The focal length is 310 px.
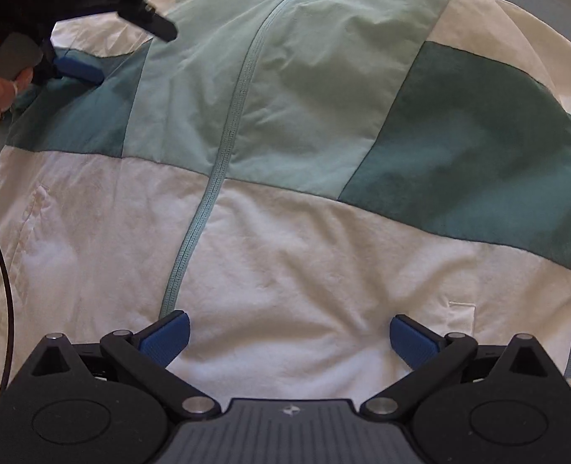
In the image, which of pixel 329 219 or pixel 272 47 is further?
pixel 272 47

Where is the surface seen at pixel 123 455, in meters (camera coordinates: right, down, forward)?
(-0.029, 0.038, 0.039)

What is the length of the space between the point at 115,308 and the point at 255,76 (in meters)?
0.18

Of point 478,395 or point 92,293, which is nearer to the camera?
point 478,395

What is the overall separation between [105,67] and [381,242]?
0.943ft

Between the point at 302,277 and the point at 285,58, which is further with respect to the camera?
the point at 285,58

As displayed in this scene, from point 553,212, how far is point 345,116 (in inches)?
5.73

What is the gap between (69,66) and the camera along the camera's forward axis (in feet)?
0.68

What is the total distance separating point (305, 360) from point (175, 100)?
19.3 cm

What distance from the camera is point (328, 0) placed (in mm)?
183

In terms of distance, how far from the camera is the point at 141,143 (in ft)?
0.65

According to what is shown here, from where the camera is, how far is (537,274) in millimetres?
139

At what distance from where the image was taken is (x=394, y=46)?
0.548 feet

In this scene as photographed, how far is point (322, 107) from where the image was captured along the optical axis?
0.18 meters

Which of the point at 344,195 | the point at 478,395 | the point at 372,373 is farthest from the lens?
the point at 344,195

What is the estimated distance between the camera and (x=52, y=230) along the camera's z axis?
192 millimetres

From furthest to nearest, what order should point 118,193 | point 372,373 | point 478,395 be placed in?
point 118,193
point 372,373
point 478,395

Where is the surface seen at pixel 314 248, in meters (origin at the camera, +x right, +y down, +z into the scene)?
(0.015, 0.009, 0.163)

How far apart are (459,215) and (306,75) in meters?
0.13

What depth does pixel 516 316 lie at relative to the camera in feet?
0.45

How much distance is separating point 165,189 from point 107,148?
0.07 metres

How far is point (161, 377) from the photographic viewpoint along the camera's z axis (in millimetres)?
66

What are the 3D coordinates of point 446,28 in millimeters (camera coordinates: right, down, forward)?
(106, -138, 156)
